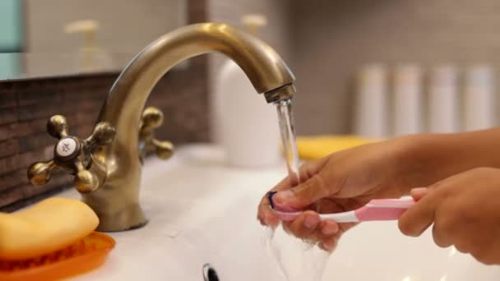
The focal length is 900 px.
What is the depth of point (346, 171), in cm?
71.8
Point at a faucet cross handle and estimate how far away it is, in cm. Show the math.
Position in the image: (73, 154)
Edges: (30, 181), (114, 129)
Apparent span = sqrt((114 - 30)^2 + (181 - 129)^2) = 99 px
True span ≈ 7.0 cm
Distance = focal length * true span / apparent span = 900 * 7.0 / 99 = 63.6 cm
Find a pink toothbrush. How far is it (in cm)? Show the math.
Position in the image: (358, 214)
Edges: (275, 212), (414, 202)
Apparent span = sqrt((414 - 275)^2 + (212 - 202)^2) = 139 px
True span ≈ 9.8 cm
Distance = focal length * true span / apparent span = 900 * 9.8 / 139 = 63.5 cm
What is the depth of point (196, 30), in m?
0.657
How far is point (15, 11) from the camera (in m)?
0.731
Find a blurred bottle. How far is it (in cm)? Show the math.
Position in the image: (244, 113)
Edges: (243, 18), (251, 166)
Apparent span = sqrt((251 - 243)^2 + (166 - 18)^2) = 148 px
True span ≈ 15.8 cm
Distance = focal length * true span / apparent span = 900 * 15.8 / 148 = 96.1 cm
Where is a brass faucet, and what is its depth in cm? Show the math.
Position in the image: (134, 126)
Edges: (35, 183), (250, 35)
Apparent span = sqrt((250 - 35)^2 + (183 - 35)^2) = 261 px
True span ≈ 19.4 cm
Distance = focal length * true span / apparent span = 900 * 19.4 / 261 = 66.9 cm
